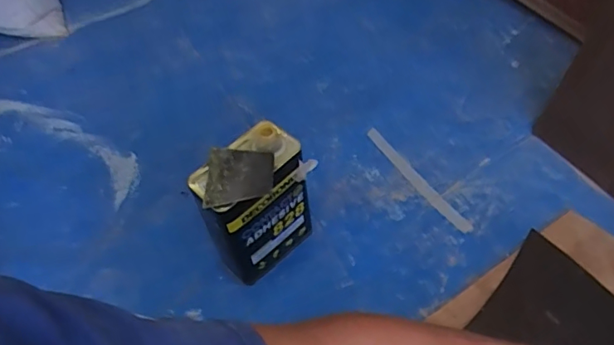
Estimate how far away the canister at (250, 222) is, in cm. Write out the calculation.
Opposite edges: (204, 221), (301, 146)
Physical span ~ 19.9 cm
Apparent span = sqrt((301 - 204)**2 + (221 - 146)**2) = 123 px
Focal length ~ 520 px
Depth = focal length * physical span / apparent span = 520 * 19.9 / 123 = 84.1 cm
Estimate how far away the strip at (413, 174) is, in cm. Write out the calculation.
Opposite edges: (367, 132), (469, 231)
Physical span ~ 27.8 cm
Apparent span = sqrt((469 - 367)**2 + (231 - 132)**2) = 142 px
Depth = focal length * physical span / apparent span = 520 * 27.8 / 142 = 101.8 cm
